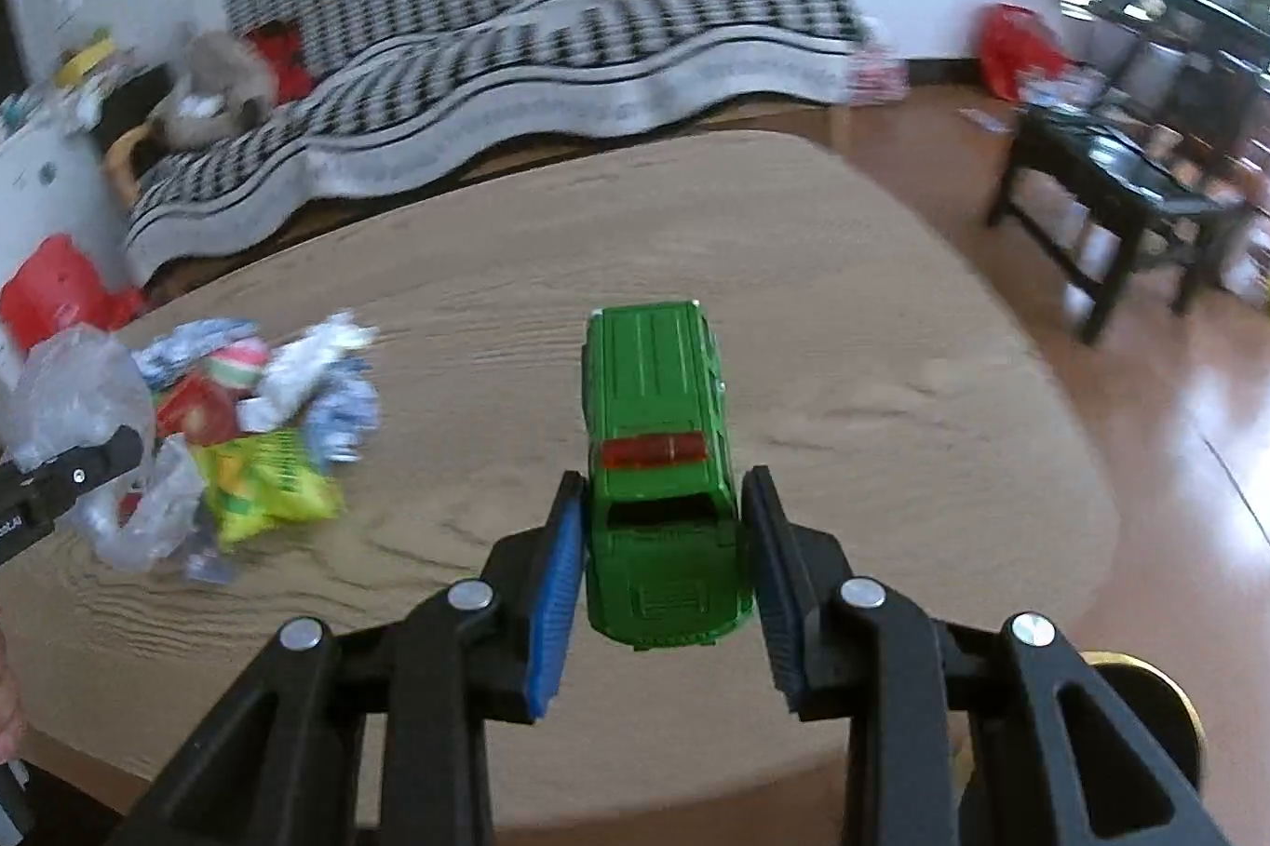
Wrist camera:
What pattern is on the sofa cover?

Black and white checks

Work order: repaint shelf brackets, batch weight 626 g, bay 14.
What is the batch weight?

626 g

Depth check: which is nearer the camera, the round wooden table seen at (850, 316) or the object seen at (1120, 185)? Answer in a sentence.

That would be the round wooden table.

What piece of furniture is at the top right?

Chair

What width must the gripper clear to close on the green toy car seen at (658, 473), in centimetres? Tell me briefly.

2.9 centimeters

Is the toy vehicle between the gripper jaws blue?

Green

